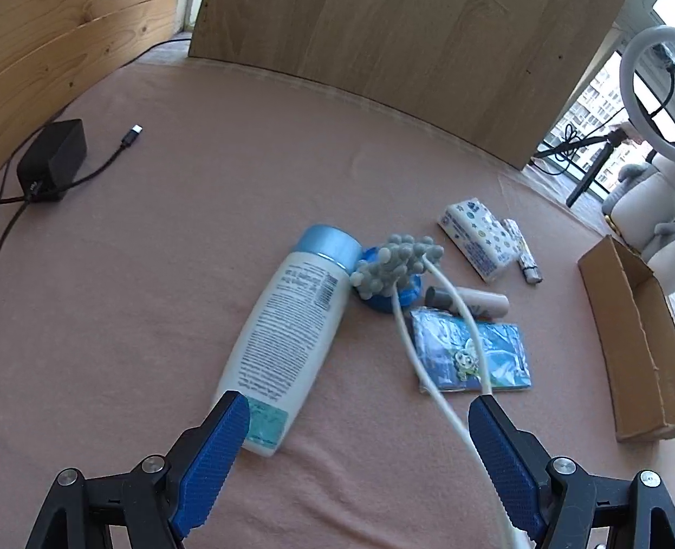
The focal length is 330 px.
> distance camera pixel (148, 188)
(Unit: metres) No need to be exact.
Around 0.23 m.
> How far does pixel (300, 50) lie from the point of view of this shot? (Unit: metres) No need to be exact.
Around 0.38 m.
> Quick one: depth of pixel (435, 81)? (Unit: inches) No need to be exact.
Around 16 in.
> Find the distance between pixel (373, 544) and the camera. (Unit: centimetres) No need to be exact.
Around 14 cm.
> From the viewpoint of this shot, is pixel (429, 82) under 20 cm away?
No.
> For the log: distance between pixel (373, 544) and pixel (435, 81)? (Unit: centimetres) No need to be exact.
Around 51 cm.
